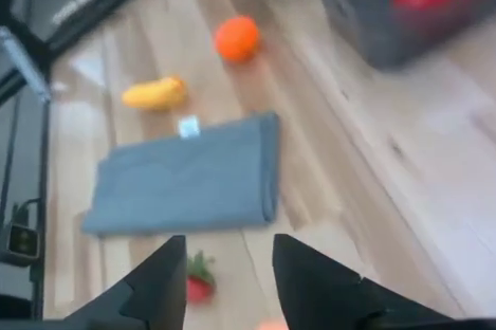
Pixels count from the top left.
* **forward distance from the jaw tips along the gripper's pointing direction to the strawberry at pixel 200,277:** 0.153 metres
